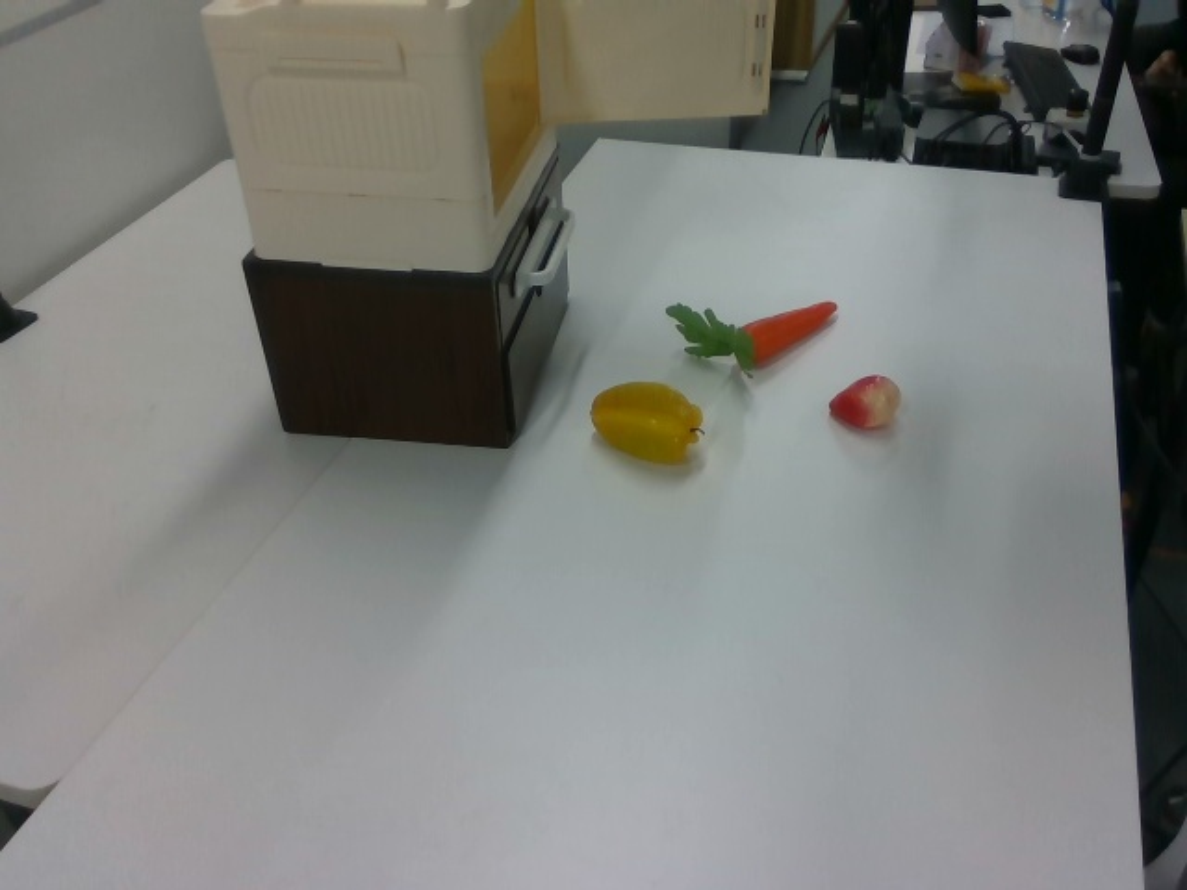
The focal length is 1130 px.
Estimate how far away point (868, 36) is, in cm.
106.2
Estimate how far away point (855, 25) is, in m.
1.036
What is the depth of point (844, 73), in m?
1.078
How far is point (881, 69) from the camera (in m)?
1.151
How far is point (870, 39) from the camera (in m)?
1.070
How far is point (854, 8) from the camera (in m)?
1.051
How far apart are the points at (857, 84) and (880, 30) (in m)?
0.063
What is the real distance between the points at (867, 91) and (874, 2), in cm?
13.6
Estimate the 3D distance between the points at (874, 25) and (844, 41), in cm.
5.2
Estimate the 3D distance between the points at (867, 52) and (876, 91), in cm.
9.1
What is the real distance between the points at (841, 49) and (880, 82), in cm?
13.2
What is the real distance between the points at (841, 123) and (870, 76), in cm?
9.9
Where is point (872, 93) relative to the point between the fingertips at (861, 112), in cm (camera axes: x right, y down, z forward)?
1.8, -2.8, 2.9
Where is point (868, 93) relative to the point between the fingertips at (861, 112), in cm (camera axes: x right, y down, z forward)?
1.5, -2.8, 3.1
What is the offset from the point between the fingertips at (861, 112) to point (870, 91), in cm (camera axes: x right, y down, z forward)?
1.6, -3.0, 2.9
